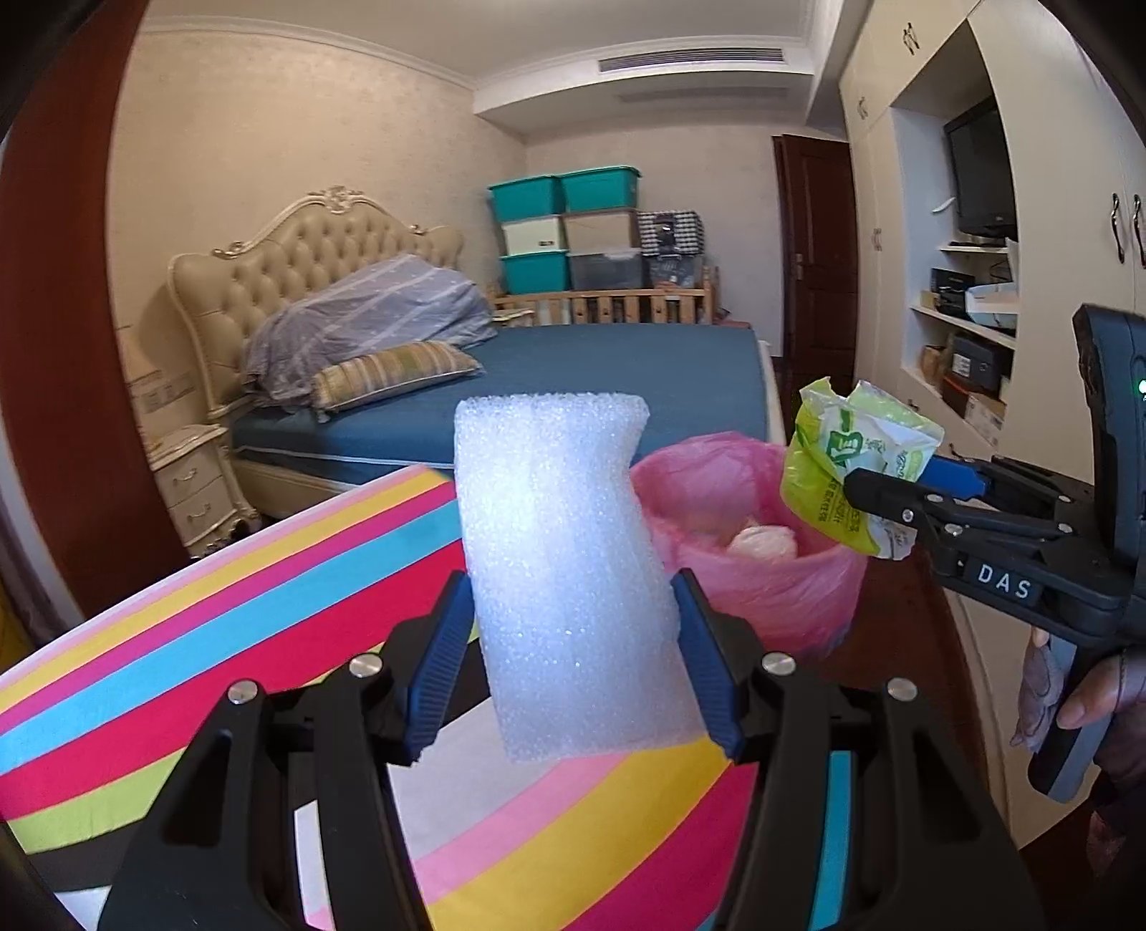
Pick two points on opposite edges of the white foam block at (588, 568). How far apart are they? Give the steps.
True size ≈ 4.9 cm
Edges: (474, 588), (656, 557)
Size in pixels = √((656 - 474)² + (588 - 557)²) = 185 px
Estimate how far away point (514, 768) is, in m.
0.19
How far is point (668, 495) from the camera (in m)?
0.46
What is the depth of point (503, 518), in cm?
11.2
